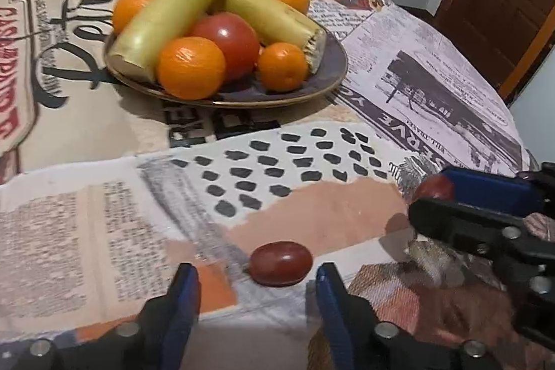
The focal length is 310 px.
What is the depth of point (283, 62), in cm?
18.1
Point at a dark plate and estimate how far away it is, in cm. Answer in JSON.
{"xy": [328, 67], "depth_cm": 22.3}
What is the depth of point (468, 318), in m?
0.135
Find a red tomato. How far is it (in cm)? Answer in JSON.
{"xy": [228, 42], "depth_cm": 17.1}
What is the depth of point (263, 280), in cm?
13.4
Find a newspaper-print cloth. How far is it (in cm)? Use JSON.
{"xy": [58, 195], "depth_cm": 14.5}
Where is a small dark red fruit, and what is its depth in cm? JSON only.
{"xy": [281, 264], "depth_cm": 13.0}
